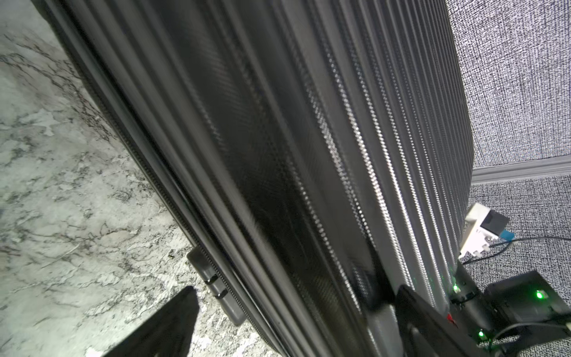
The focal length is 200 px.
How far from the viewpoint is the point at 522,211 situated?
1.850 ft

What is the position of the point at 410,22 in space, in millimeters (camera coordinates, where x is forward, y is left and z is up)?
(122, -73, 92)

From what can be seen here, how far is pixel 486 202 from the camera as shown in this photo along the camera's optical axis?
625 mm

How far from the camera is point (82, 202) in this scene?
7.13 inches

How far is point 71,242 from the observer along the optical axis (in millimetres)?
174

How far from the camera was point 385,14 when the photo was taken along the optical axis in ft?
0.32

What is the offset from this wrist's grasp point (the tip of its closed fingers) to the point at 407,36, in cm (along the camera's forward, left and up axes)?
(2.0, -6.7, 13.0)

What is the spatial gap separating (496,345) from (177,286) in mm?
396

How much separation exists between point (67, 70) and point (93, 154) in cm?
7.6

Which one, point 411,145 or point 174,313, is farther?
point 411,145

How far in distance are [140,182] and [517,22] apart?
0.67 metres

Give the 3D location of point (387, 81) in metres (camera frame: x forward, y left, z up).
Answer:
(0.092, -0.044, 0.044)

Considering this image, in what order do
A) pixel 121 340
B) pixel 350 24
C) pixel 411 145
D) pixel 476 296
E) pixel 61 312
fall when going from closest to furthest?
pixel 350 24, pixel 411 145, pixel 61 312, pixel 121 340, pixel 476 296

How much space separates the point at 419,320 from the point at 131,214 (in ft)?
0.81

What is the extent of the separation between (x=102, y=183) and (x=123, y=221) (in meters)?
0.04

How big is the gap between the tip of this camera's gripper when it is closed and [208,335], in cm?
20.4

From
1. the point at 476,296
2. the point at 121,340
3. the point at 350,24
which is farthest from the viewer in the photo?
the point at 476,296

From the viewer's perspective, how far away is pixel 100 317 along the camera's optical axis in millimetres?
179

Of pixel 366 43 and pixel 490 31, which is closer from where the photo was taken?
pixel 366 43

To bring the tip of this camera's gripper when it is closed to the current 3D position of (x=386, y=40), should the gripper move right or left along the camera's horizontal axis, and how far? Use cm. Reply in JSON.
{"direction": "right", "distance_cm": 4.5}

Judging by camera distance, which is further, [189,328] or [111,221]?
[111,221]

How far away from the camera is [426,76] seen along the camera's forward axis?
0.435ft

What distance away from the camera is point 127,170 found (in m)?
0.20

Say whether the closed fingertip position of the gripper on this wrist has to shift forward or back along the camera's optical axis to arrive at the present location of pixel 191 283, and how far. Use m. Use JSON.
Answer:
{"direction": "forward", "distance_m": 0.133}

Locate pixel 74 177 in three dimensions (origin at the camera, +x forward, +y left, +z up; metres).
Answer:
(0.180, 0.196, 0.004)

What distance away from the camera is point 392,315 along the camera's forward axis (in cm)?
8.1

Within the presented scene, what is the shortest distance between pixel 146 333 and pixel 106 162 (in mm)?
197
